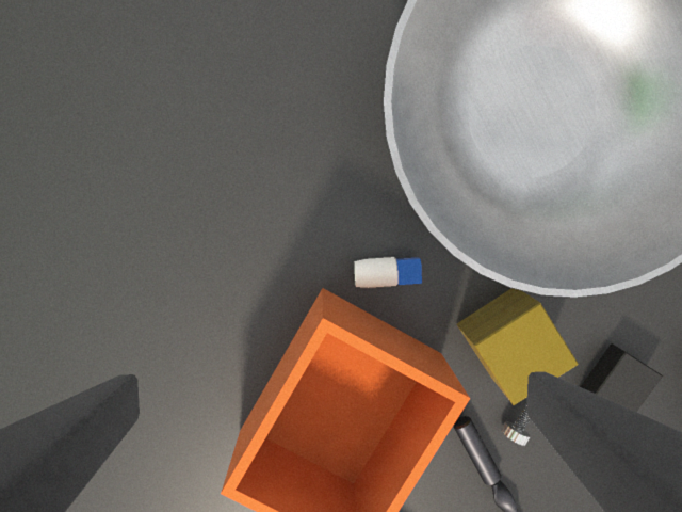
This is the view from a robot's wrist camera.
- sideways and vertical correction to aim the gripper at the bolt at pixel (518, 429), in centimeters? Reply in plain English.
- 9.8cm to the right and 8.2cm down in the gripper frame.
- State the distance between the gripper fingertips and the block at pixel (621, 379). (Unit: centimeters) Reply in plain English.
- Distance is 21.9cm.
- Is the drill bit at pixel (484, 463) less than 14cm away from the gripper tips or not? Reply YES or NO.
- NO
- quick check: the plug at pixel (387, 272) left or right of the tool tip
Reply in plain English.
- right
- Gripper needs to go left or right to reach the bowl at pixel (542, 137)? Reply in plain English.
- Right.
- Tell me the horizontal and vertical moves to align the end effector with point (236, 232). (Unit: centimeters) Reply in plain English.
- Approximately 4.9cm to the left and 2.3cm up.
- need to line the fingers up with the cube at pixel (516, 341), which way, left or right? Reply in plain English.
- Looks like right.
